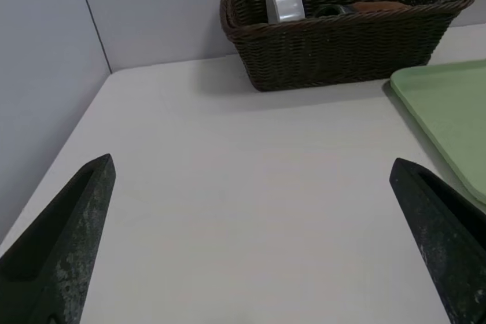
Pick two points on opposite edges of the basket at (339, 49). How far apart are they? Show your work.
True size ≈ 26.2 cm
Opposite edges: (229, 40), (459, 12)
Size in the image = sqrt((459 - 229)^2 + (40 - 12)^2) = 232 px
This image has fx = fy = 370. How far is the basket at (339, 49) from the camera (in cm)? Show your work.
Distance = focal length * true size / size in the image = 370 * 26.2 / 232 = 41.8 cm
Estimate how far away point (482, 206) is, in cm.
30.3
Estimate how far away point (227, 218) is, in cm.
33.7
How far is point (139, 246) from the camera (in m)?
0.33
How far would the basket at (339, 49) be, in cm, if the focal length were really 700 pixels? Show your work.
Distance = focal length * true size / size in the image = 700 * 26.2 / 232 = 79.1 cm
